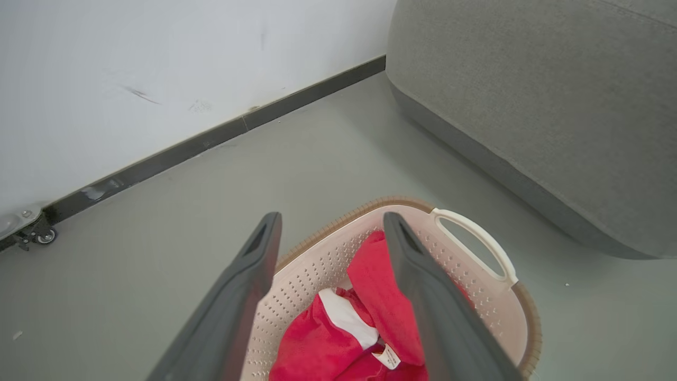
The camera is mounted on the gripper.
I'd like the distance from the camera to the clothing near [328, 349]. In inches, please. Just the number.

12.1

does the camera sit more than 9.4 inches from the spot at pixel [89, 76]

Yes.

How far does the camera sit from the spot at pixel [542, 230]? In inches, please. Just the number.

19.0

What's the range from the camera to the spot at pixel [294, 173]? In inches, please. Just the number.

23.5

camera to the spot at pixel [489, 196] distance pls
In inches, please. Just the number.

21.0

